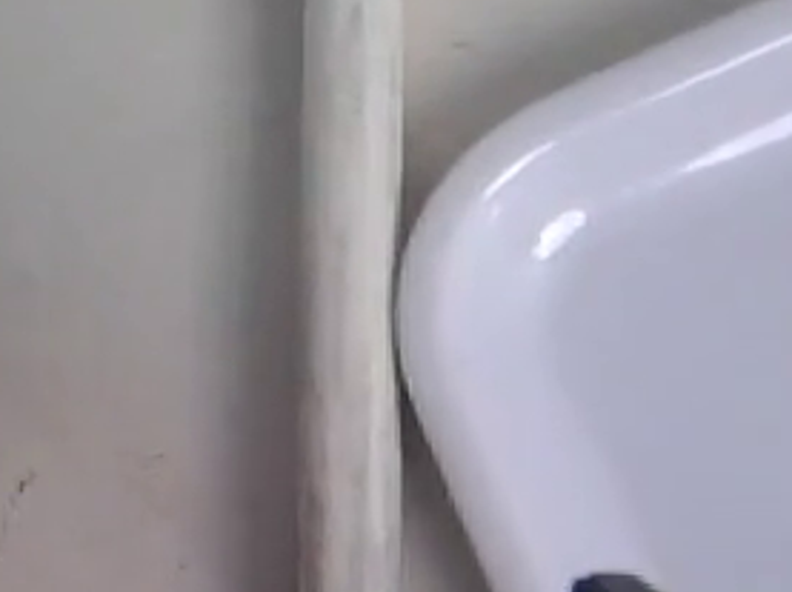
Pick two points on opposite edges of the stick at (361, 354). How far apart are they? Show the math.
Real size ~ 1.1 cm
Opposite edges: (307, 354), (393, 354)
Apparent size = 393 - 307 = 86 px
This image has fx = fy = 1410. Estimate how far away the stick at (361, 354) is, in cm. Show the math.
Distance = focal length * real size / apparent size = 1410 * 1.1 / 86 = 18.0 cm
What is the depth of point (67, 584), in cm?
19.9
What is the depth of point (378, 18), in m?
0.198
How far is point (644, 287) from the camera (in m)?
0.187
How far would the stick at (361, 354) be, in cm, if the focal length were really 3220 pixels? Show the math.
Distance = focal length * real size / apparent size = 3220 * 1.1 / 86 = 41.2 cm
